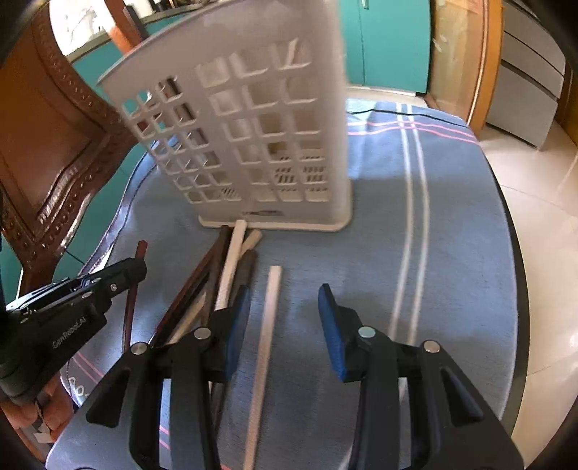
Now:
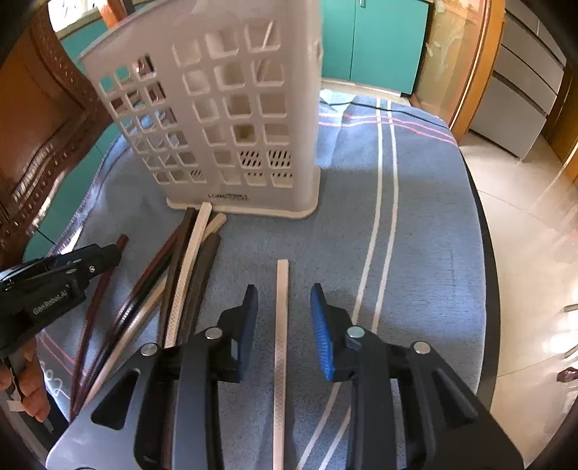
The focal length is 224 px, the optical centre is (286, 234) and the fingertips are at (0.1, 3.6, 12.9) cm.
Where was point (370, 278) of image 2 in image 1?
[405, 285]
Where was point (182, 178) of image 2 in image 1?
[215, 196]
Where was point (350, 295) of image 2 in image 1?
[387, 303]
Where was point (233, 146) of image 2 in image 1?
[266, 164]
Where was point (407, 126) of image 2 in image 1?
[430, 129]
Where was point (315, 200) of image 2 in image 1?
[349, 212]
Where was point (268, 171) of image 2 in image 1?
[302, 186]
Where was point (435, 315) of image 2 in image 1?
[467, 318]
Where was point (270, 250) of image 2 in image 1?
[308, 263]
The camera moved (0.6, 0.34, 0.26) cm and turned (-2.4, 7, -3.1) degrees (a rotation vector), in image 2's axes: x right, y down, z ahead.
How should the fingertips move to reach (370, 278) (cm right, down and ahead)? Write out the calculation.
In image 1: (405, 285)
Lens distortion: too large to triangulate
Depth ≈ 13.4 cm
Right of the camera ≈ 5.4 cm
Down from the camera ≈ 2.8 cm
Offset = (right, down, depth) − fingertips = (5.4, 2.8, 13.4) − (0.1, 3.6, 12.9) = (5.3, -0.8, 0.5) cm
If I closed now, would that point be between the fingertips? no
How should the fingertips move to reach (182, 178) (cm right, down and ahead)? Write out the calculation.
In image 1: (215, 196)
Lens distortion: too large to triangulate
Depth ≈ 15.0 cm
Right of the camera ≈ -7.7 cm
Down from the camera ≈ -4.2 cm
Offset = (right, down, depth) − fingertips = (-7.7, -4.2, 15.0) − (0.1, 3.6, 12.9) = (-7.8, -7.8, 2.1) cm
If I closed now, would that point be between the fingertips? no
